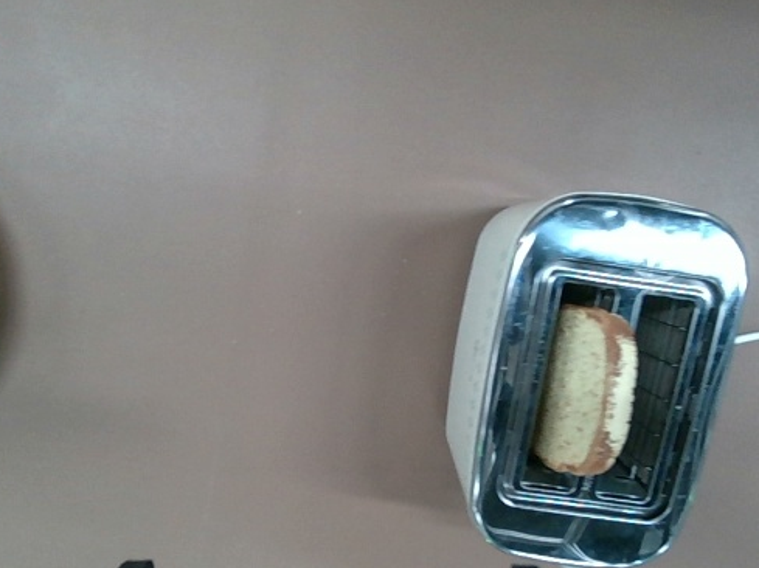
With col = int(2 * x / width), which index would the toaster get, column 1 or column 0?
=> column 1
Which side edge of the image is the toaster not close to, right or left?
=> left
